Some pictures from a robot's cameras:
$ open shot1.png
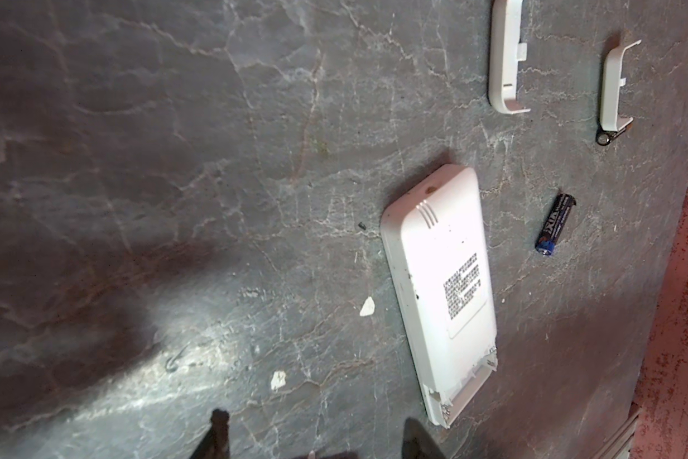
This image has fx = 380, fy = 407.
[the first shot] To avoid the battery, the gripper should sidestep left.
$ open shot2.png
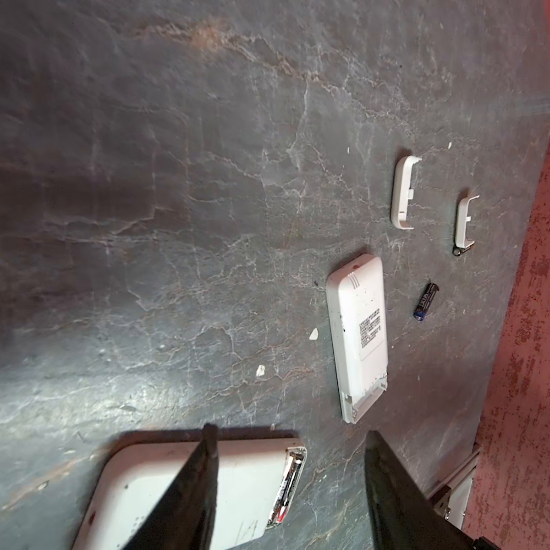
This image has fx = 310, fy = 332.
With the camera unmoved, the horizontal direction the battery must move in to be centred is left.
